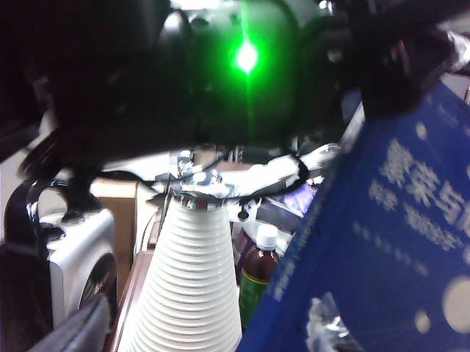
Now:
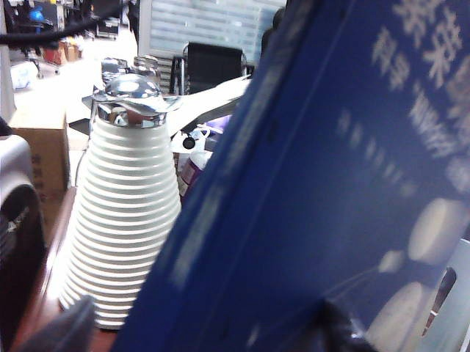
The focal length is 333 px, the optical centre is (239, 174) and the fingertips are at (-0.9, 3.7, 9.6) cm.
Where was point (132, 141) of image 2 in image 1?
[199, 222]
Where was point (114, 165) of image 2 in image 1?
[184, 241]
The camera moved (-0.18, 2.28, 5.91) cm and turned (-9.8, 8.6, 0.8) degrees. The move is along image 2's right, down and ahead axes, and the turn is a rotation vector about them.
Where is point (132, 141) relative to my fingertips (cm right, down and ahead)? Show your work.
Match in image 1: (199, 222)
Lens distortion: small
With the camera's turn undone = (199, 222) rotated by (9.8, -8.6, -0.8) degrees = (148, 166)
Shift in y = 166 - 141 = 25 px
Pixels from centre = 166 - 174 = -8 px
Depth = (focal length * move down - pixels from centre * move ahead) / shift = (333 * 2.28 - (-8) * 5.91) / 25 = (759.24 - (-47.28)) / 25 = 806.52 / 25 = 32.3 cm
Right of the camera = (x - centre x) * depth / focal length = (132 - 239) * 32.3 / 333 = -10.4 cm
Down from the camera = (y - centre y) * depth / focal length = (141 - 174) * 32.3 / 333 = -3.2 cm
Offset = (right, down, depth) - fingertips = (-10.4, -3.2, 32.3) - (-0.9, 3.7, 9.6) = (-9.5, -6.9, 22.7) cm
Between the fingers? no
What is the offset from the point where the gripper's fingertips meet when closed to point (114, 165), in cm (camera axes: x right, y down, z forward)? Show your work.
Match in image 1: (184, 241)
Lens distortion: small
With the camera's turn undone = (184, 241) rotated by (9.8, -8.6, -0.8) degrees = (133, 186)
Shift in y = 186 - 165 = 21 px
Pixels from centre = 186 - 174 = 12 px
Depth = (focal length * move down - pixels from centre * move ahead) / shift = (333 * 2.28 - 12 * 5.91) / 21 = (759.24 - 70.92) / 21 = 688.32 / 21 = 32.8 cm
Right of the camera = (x - centre x) * depth / focal length = (114 - 239) * 32.8 / 333 = -12.3 cm
Down from the camera = (y - centre y) * depth / focal length = (165 - 174) * 32.8 / 333 = -0.9 cm
Offset = (right, down, depth) - fingertips = (-12.3, -0.9, 32.8) - (-0.9, 3.7, 9.6) = (-11.4, -4.6, 23.2) cm
Between the fingers? no
